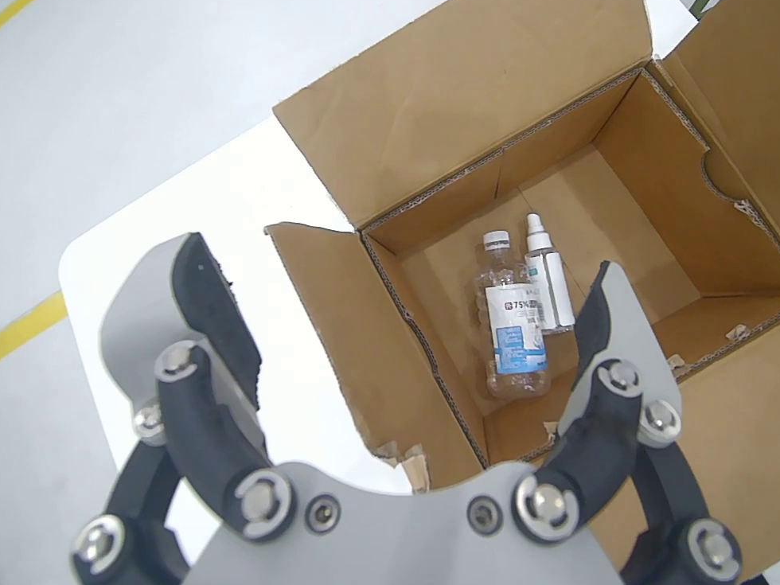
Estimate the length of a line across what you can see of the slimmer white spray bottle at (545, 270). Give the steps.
Physical span ≈ 13.9 cm
Edges: (532, 214), (560, 332)
Span in the image = sqrt((560 - 532)^2 + (332 - 214)^2) = 121 px
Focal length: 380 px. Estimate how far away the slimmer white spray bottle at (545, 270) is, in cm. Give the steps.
Depth = focal length * physical span / span in the image = 380 * 13.9 / 121 = 43.7 cm
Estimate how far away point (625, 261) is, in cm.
44.7
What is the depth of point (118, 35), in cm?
143.0
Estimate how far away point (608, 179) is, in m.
0.465
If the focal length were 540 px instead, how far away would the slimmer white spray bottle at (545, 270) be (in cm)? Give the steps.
Depth = focal length * physical span / span in the image = 540 * 13.9 / 121 = 62.0 cm
